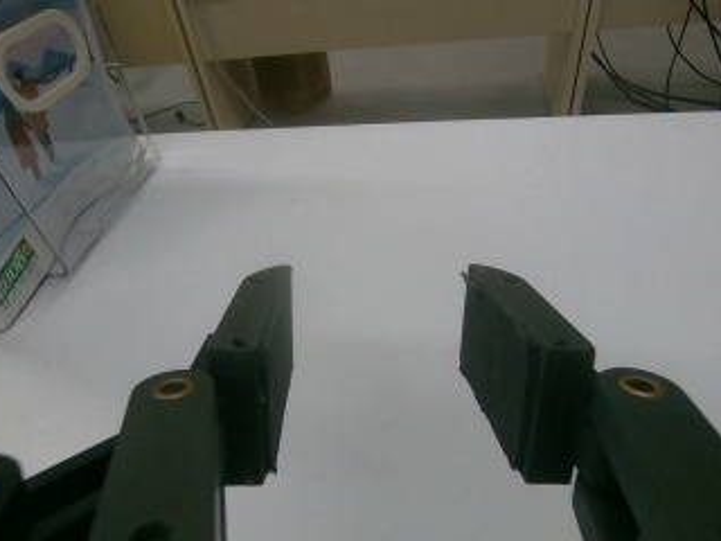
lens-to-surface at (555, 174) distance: 33 cm
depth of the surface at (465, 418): 21 cm
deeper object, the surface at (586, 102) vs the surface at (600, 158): the surface at (586, 102)
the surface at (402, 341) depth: 24 cm
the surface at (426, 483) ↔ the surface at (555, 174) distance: 23 cm
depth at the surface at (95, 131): 34 cm
